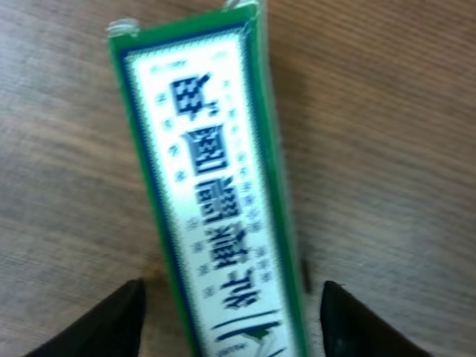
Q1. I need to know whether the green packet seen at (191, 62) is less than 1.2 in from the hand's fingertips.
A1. No

